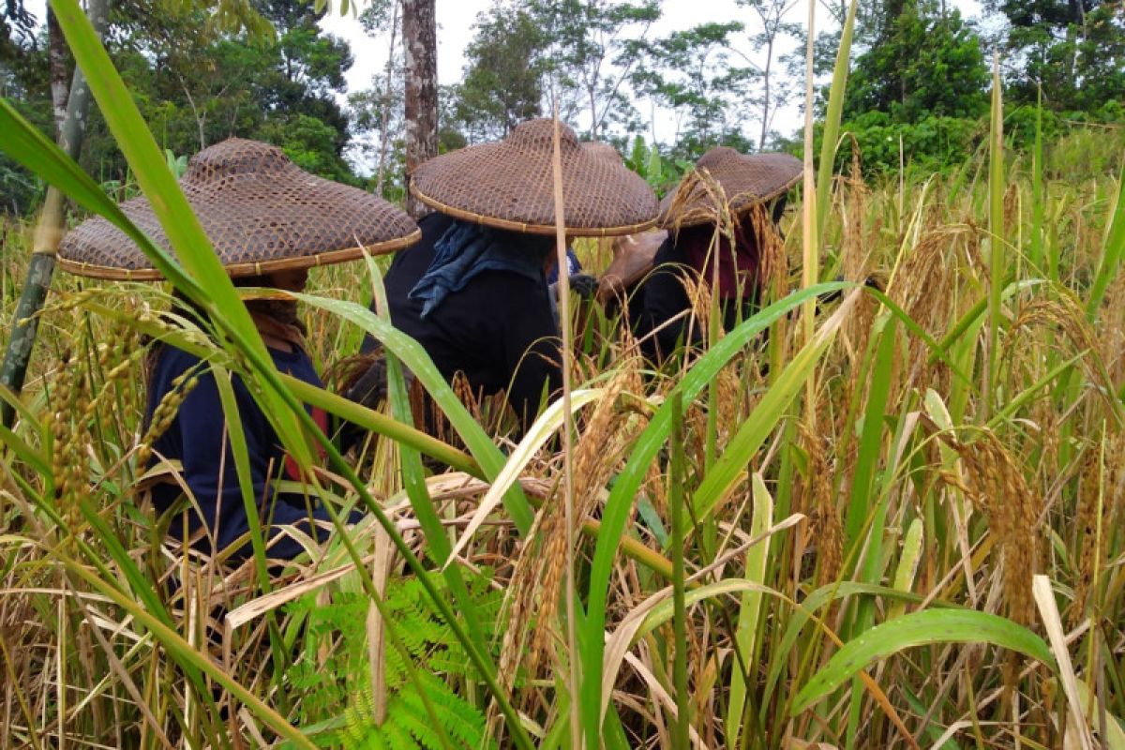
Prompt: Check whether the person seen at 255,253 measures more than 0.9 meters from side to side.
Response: no

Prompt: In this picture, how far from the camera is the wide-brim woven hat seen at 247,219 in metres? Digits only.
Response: 1.70

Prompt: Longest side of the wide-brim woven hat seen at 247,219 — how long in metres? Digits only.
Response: 0.54

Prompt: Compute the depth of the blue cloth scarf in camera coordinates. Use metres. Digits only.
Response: 2.35

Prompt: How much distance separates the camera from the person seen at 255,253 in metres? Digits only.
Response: 1.65

